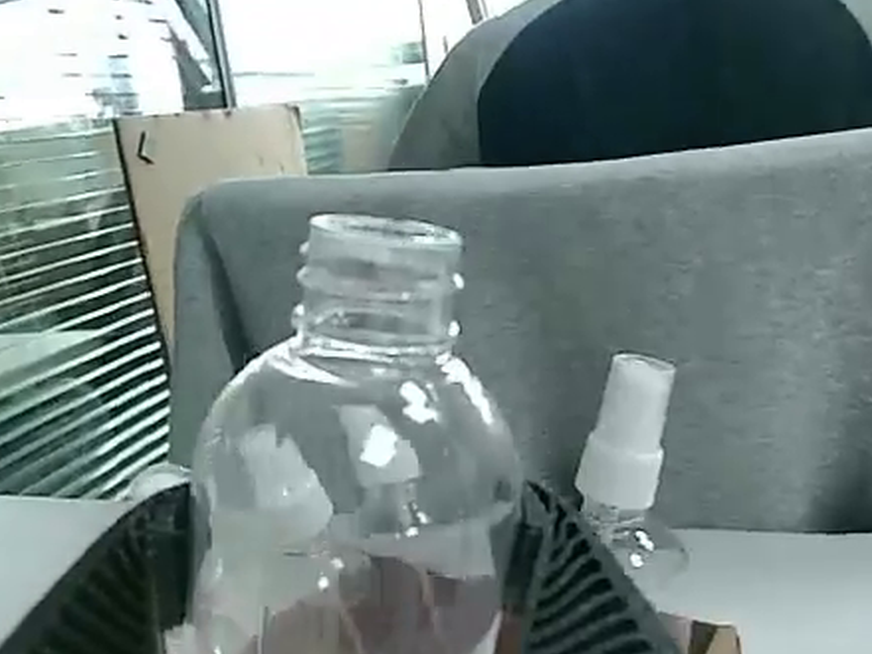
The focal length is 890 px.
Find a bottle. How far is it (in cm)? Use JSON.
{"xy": [619, 466], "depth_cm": 25.5}
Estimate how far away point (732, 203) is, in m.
0.39
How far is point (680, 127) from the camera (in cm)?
63.1
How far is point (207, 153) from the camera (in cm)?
98.4
